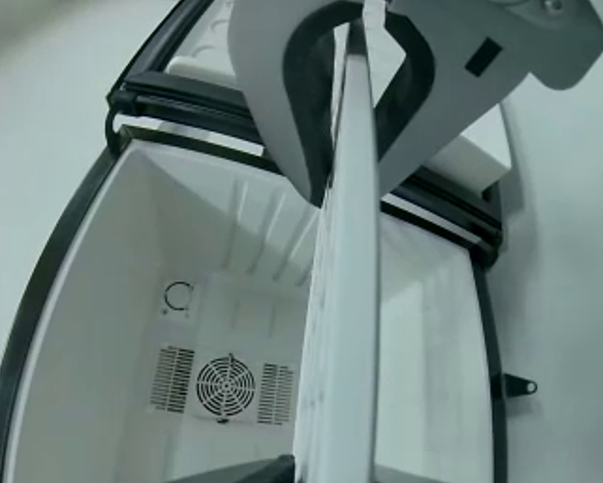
The shelf seen at x=335, y=401 sits fifty-six millimetres from the camera.
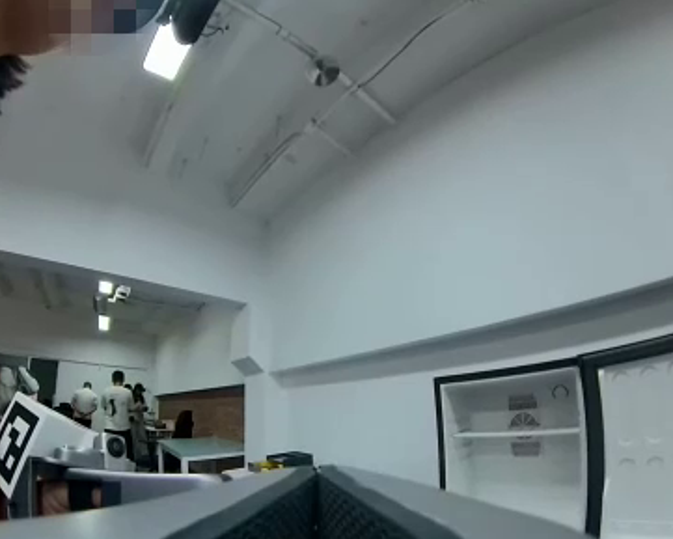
The fridge seen at x=519, y=446 sits seven hundred four millimetres from the camera.
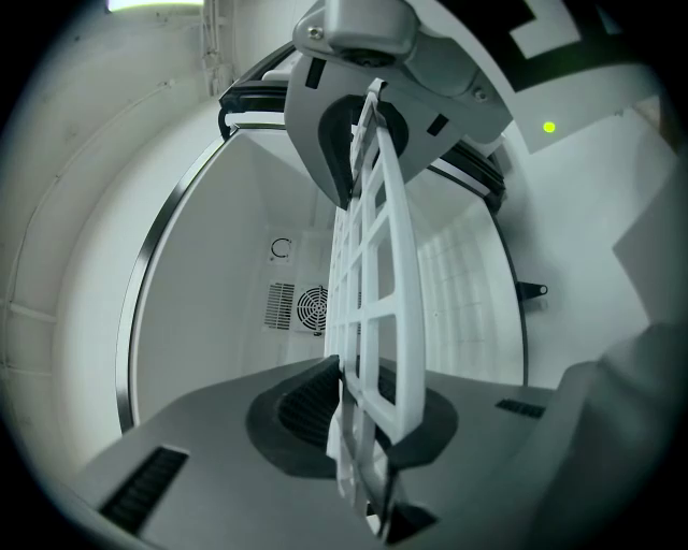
The spot at x=226, y=234 sits one hundred ninety-nine millimetres from the camera.
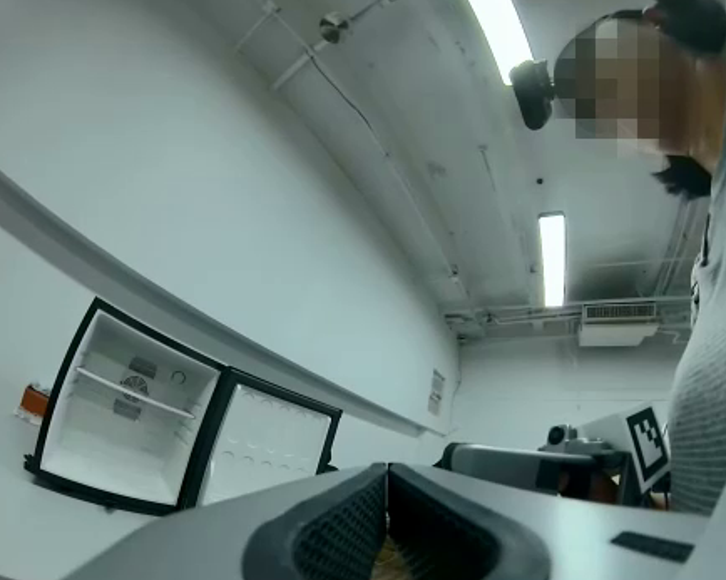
The spot at x=164, y=428 sits six hundred sixty-one millimetres from the camera.
